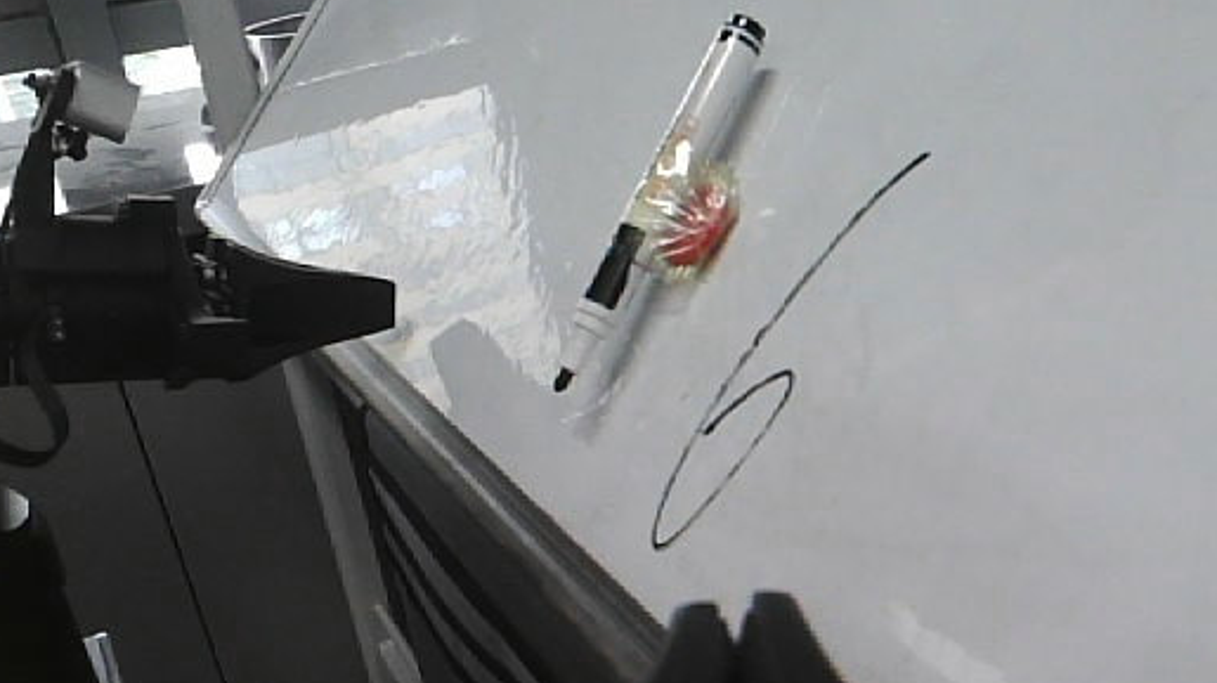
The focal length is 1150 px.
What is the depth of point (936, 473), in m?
0.291
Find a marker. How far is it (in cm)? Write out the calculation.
Position in the image: (684, 206)
Opposite edges: (633, 194), (722, 239)
Span in the image = √((722 - 633)² + (239 - 194)²) = 100 px
Physical span ≈ 3.4 cm
Distance = focal length · physical span / span in the image = 1150 · 3.4 / 100 = 39.1 cm
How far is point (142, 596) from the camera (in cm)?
108.3
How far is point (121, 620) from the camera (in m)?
1.079
